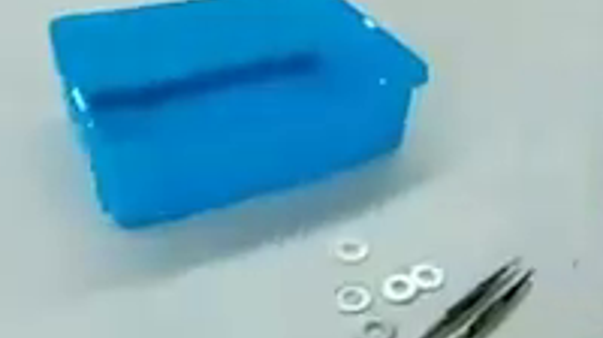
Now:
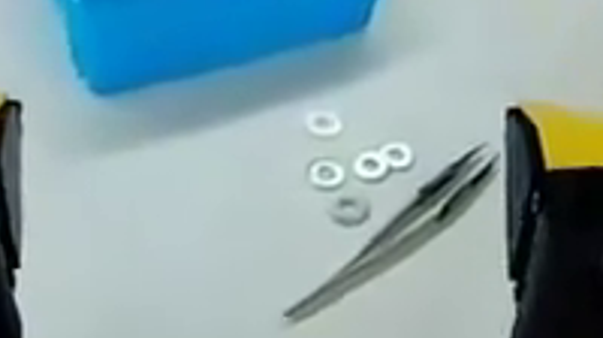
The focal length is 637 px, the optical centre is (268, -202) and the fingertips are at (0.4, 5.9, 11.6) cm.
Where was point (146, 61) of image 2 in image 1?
[171, 195]
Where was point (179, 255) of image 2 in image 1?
out of view
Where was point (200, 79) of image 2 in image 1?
[226, 210]
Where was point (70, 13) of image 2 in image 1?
[95, 151]
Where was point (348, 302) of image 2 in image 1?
out of view
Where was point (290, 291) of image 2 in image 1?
out of view
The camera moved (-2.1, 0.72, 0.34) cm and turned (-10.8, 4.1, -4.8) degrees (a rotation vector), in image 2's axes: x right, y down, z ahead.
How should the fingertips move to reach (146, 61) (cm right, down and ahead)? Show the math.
Match in image 1: (171, 195)
Lens distortion: too large to triangulate
Depth by eye ≈ 25.5 cm
Right of the camera ≈ -5.3 cm
Down from the camera ≈ 11.4 cm
Offset = (right, down, depth) − fingertips = (-5.3, 11.4, 25.5) − (0.4, 5.9, 11.6) = (-5.7, 5.5, 13.9) cm
Between the fingers? no
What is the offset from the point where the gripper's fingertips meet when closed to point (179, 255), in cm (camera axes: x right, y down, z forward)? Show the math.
Match in image 1: out of view, so can't triangulate
Depth by eye ≈ 18.6 cm
Right of the camera ≈ -3.2 cm
Down from the camera ≈ 16.5 cm
Offset = (right, down, depth) − fingertips = (-3.2, 16.5, 18.6) − (0.4, 5.9, 11.6) = (-3.6, 10.6, 7.0) cm
Between the fingers? no
